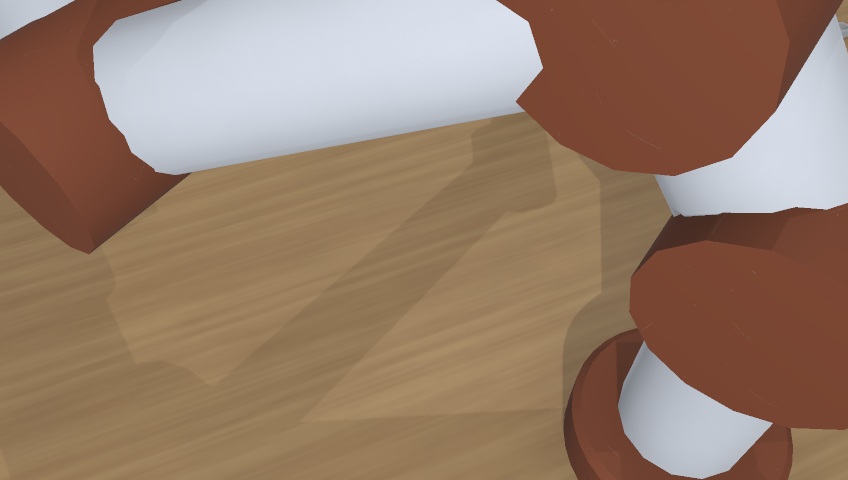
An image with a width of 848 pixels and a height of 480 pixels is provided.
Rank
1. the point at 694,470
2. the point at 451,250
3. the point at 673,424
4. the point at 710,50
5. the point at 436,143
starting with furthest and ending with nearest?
1. the point at 436,143
2. the point at 451,250
3. the point at 694,470
4. the point at 673,424
5. the point at 710,50

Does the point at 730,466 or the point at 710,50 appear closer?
the point at 710,50

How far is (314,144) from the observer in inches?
10.07

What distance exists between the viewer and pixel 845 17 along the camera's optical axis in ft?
2.054

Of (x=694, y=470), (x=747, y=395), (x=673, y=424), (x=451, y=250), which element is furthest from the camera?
(x=451, y=250)

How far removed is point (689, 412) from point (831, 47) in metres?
0.162

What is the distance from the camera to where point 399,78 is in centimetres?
21.9

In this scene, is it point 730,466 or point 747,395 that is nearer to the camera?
point 747,395

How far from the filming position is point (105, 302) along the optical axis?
1.449 ft

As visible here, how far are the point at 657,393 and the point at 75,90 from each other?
262 millimetres

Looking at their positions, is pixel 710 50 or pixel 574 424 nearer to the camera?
pixel 710 50

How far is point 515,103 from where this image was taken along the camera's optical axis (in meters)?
0.221

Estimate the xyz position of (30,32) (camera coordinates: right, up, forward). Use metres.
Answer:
(-0.145, 0.077, 0.263)

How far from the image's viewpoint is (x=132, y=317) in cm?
43.5

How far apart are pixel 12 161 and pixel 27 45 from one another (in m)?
0.043

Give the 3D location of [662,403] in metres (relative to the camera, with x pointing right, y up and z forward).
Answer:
(0.104, -0.071, 0.310)

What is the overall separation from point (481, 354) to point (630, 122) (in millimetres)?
244

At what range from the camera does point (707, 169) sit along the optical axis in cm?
21.1

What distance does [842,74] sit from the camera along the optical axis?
0.657ft

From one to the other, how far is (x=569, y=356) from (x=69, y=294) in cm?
31.0

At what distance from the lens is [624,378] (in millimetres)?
372

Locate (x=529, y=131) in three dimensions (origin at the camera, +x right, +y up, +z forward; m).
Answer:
(0.079, 0.082, 0.536)

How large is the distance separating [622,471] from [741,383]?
116mm
